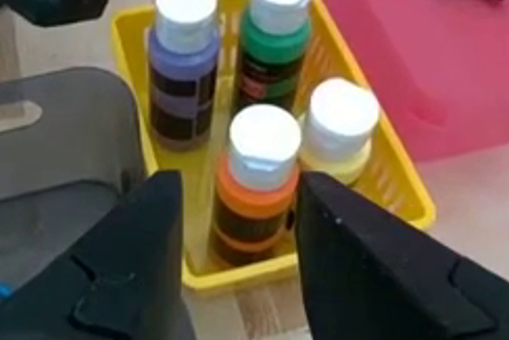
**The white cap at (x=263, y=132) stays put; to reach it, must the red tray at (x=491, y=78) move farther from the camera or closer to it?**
Closer

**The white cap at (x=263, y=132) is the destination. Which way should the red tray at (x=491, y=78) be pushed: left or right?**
Left

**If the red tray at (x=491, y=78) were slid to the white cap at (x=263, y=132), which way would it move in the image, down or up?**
Down

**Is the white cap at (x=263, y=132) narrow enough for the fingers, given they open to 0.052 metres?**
Yes

